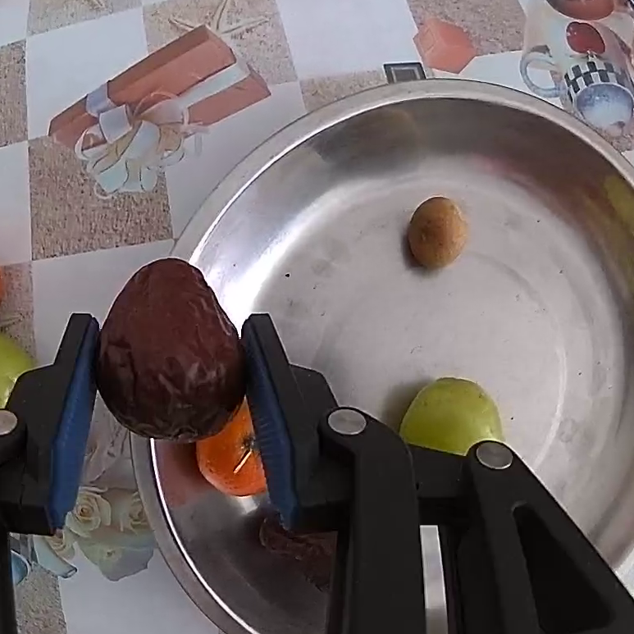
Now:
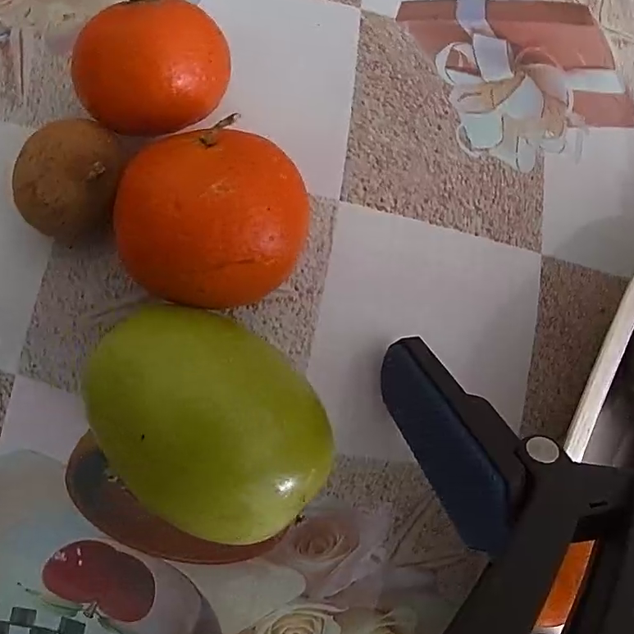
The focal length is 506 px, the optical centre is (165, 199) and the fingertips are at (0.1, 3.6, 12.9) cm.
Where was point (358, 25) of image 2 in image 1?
[27, 152]
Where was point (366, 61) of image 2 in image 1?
[34, 173]
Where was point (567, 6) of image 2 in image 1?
[181, 39]
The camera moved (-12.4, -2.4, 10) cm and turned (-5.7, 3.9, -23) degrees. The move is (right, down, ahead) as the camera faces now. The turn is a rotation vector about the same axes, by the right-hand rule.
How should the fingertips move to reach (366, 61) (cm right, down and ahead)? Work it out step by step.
Same point in image 1: (34, 173)
Lens distortion: large, but it has little effect on this depth
Without the rotation = (34, 173) rotated by (5.7, -3.9, 23) degrees = (27, 64)
Disparity in x = 27 − 366 = -339 px
Pixels from centre = 27 − 165 = -138 px
Depth = (focal length × move right − pixels from centre × move ahead) ÷ disparity = (506 × (-12.4) − (-138) × 10) ÷ (-339) = (-6274.4 − (-1380)) ÷ (-339) = -4894.4 ÷ (-339) = 14.4 cm
Right of the camera ≈ 6.2 cm
Down from the camera ≈ -4.3 cm
Offset = (right, down, depth) − fingertips = (6.2, -4.3, 14.4) − (0.1, 3.6, 12.9) = (6.1, -7.9, 1.5) cm
Between the fingers? no
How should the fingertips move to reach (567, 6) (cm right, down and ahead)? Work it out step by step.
Same point in image 1: (181, 39)
Lens distortion: too large to triangulate
Depth ≈ 13.5 cm
Right of the camera ≈ 15.3 cm
Down from the camera ≈ -7.3 cm
Offset = (right, down, depth) − fingertips = (15.3, -7.3, 13.5) − (0.1, 3.6, 12.9) = (15.2, -10.9, 0.6) cm
Between the fingers? no
